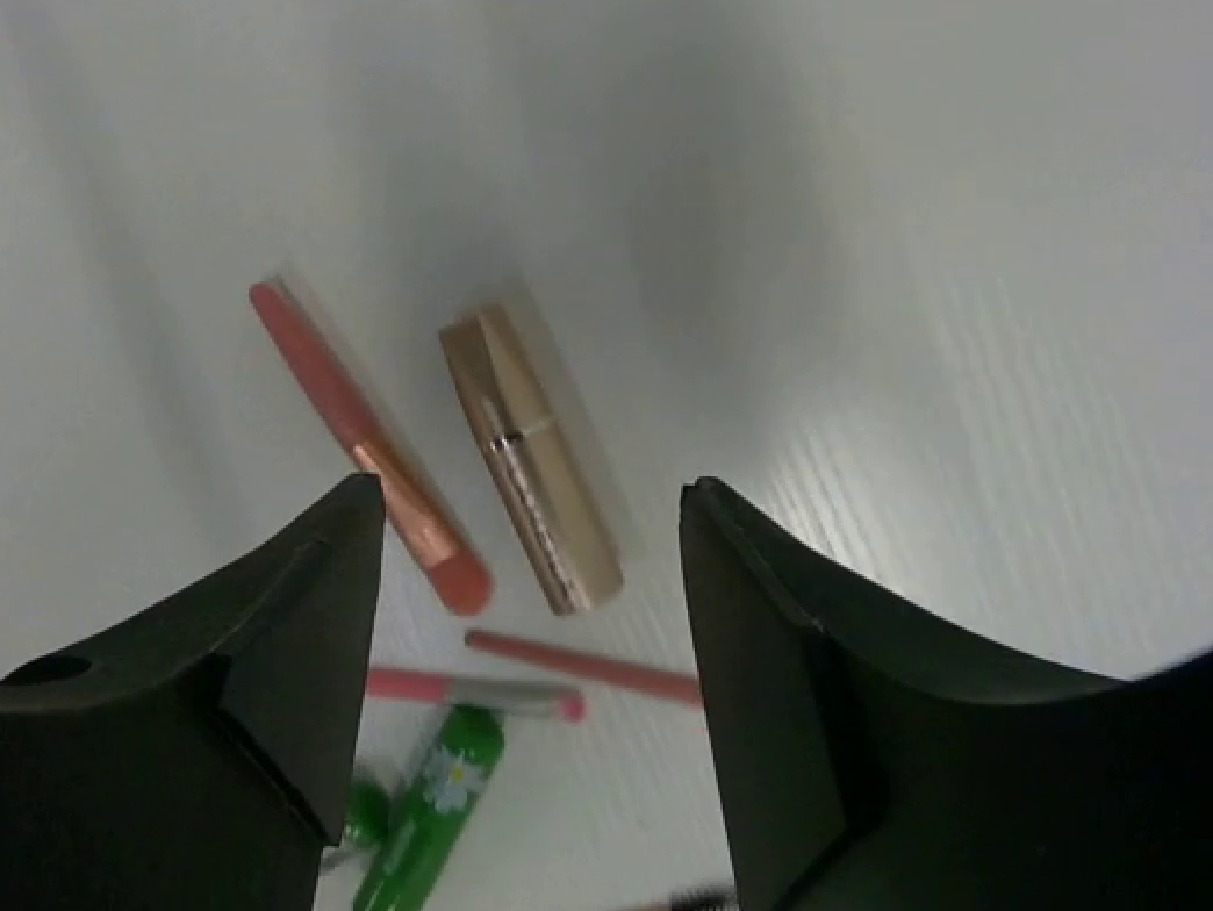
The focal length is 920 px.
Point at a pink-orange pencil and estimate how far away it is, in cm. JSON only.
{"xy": [363, 445], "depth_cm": 24.6}
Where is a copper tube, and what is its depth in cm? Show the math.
Location: (530, 461)
Edges: (467, 314), (596, 605)
Apparent span = √((596 − 467)² + (605 − 314)²) = 318 px
Physical span ≈ 8.2 cm
Distance from the camera = focal length × physical span / apparent span = 920 × 8.2 / 318 = 23.7 cm
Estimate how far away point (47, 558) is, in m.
0.28
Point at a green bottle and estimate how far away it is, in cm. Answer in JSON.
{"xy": [426, 809], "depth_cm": 24.6}
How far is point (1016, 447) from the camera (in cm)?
22.6
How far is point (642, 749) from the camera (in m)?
0.25
